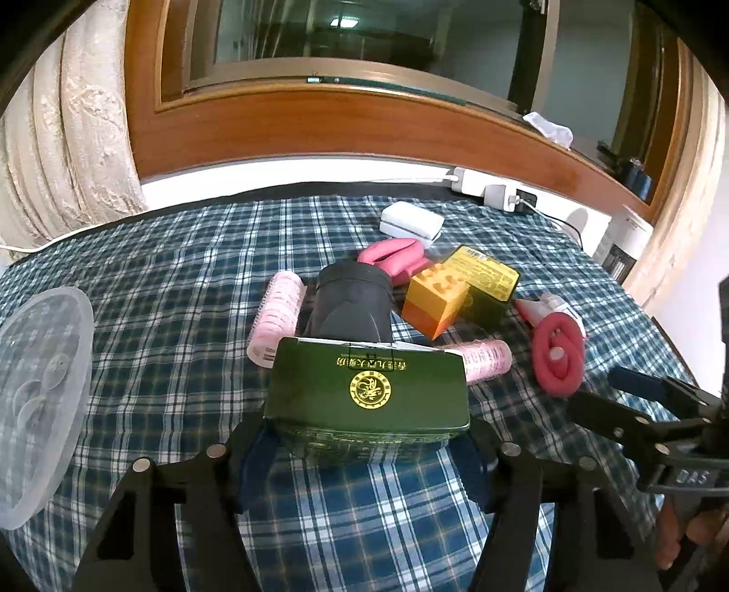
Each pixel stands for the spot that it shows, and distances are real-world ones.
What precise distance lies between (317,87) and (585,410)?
0.438m

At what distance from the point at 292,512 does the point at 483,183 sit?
51.1cm

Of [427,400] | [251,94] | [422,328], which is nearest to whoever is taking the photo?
[427,400]

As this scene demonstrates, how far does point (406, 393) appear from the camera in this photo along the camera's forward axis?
87mm

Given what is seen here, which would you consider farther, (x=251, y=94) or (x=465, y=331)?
(x=251, y=94)

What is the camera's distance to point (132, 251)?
239 mm

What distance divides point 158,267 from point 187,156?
0.201 meters

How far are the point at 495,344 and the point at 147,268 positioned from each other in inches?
12.58

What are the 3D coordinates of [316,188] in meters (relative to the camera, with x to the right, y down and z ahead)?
(-0.073, -0.193, 0.374)

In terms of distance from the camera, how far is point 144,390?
0.444 ft

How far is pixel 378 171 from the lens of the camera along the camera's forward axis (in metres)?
0.402

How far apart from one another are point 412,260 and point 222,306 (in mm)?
156

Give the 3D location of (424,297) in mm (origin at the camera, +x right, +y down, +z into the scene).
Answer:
(38, -15, 184)

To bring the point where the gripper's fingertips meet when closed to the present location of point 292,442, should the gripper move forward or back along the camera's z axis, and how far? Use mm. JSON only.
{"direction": "back", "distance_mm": 36}

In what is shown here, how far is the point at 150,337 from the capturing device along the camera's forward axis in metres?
0.165

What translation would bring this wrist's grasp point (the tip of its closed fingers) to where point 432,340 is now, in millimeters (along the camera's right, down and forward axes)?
(47, -20, 67)

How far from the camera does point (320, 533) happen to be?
0.335 ft

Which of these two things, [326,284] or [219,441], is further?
[326,284]

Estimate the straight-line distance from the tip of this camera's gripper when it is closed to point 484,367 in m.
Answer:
0.077

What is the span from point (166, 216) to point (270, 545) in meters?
0.404

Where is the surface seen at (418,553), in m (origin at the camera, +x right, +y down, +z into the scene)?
(0.024, 0.111, 0.098)

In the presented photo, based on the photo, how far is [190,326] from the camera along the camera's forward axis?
17.8 cm

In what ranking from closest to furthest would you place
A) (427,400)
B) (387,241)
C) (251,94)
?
(427,400), (387,241), (251,94)

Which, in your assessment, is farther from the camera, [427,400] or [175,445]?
[175,445]

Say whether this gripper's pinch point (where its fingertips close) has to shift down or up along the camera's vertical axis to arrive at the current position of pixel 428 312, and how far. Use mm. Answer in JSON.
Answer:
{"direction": "up", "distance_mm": 40}

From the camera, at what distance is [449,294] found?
0.176 metres

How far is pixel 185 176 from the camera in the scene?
316 millimetres
